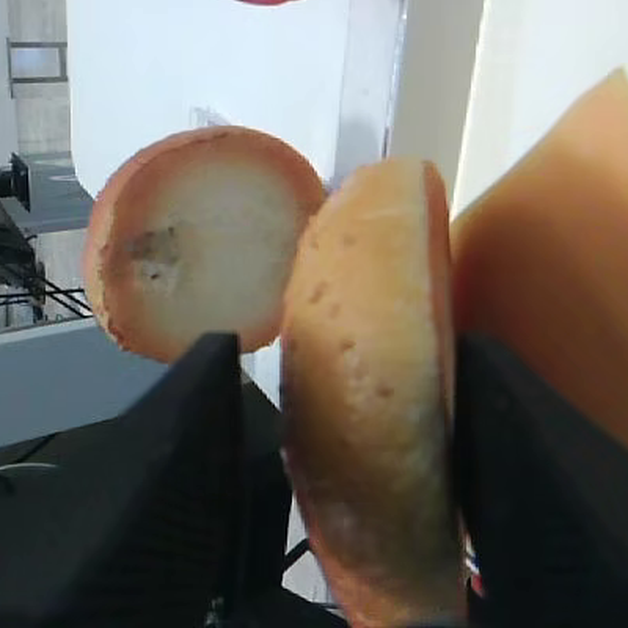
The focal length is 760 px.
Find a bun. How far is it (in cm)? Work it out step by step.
Location: (198, 220)
Edges: (154, 359), (235, 128)
Size in pixels = sqrt((235 - 154)**2 + (359 - 128)**2) = 245 px
Actual size ~ 9.2 cm
Depth = focal length * actual size / size in pixels = 760 * 9.2 / 245 = 28.5 cm
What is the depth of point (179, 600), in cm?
8.5
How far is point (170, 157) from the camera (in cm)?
27.0
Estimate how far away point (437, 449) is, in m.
0.107
